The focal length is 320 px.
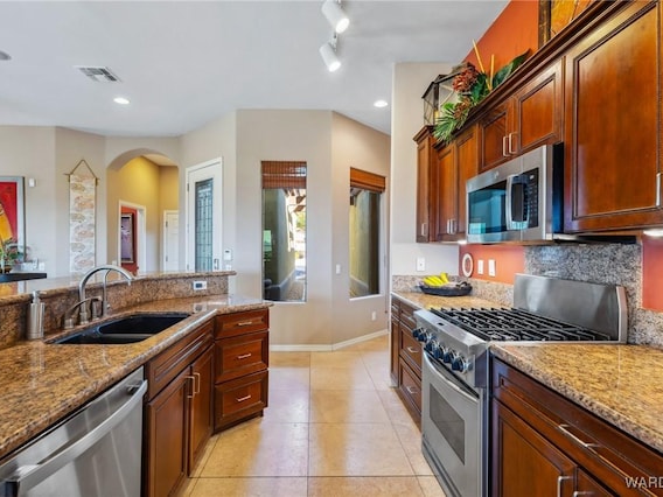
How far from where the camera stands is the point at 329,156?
4238mm

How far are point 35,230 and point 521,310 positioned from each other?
626 cm

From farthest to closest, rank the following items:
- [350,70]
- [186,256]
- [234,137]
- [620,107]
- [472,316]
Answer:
[186,256], [234,137], [350,70], [472,316], [620,107]

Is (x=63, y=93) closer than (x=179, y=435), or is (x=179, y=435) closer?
(x=179, y=435)

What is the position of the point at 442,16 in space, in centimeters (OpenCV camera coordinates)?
(88, -185, 264)

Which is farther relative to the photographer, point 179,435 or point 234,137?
point 234,137

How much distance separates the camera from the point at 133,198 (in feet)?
20.3

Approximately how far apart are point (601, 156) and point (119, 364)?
200 centimetres

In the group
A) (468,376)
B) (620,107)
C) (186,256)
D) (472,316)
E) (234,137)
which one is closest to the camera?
(620,107)

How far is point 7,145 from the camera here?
4.61m

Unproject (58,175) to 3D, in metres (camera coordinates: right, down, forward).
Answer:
(-4.15, -1.11, 4.75)

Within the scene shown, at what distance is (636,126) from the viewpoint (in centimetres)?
119

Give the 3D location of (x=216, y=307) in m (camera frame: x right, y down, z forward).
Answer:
(-0.82, 0.42, 2.26)

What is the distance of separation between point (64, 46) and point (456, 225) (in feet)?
12.5

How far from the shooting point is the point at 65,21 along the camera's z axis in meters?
2.56

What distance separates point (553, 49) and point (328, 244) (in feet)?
9.92

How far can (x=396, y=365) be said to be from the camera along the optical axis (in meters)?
3.03

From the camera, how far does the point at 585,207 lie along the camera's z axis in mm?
1399

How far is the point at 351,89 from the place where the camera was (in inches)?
147

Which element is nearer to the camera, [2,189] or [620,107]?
[620,107]

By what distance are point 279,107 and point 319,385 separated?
3358 mm

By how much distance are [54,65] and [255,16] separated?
227cm

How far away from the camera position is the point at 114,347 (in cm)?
136
